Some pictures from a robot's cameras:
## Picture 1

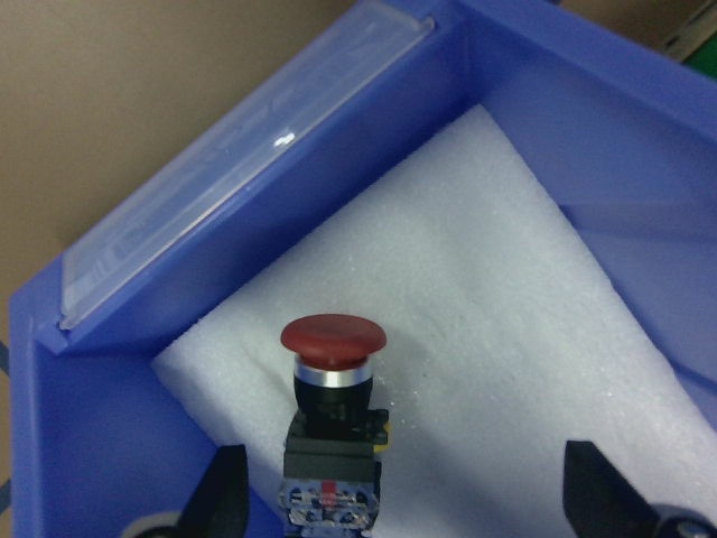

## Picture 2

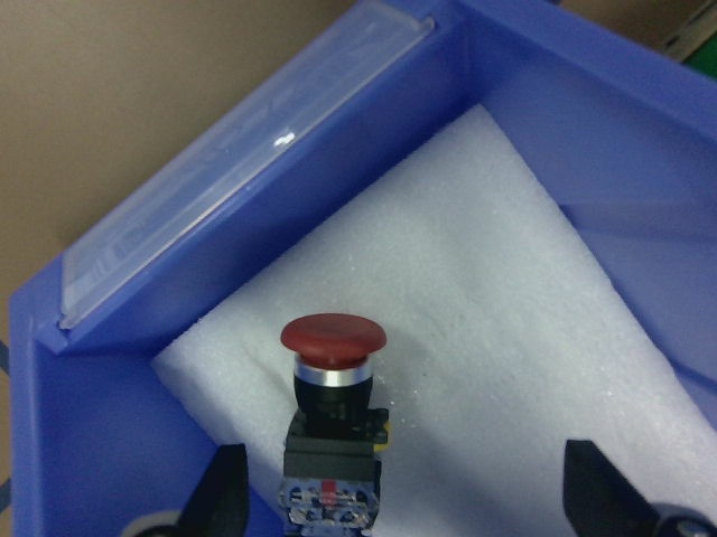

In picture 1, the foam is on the right.
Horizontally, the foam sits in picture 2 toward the right.
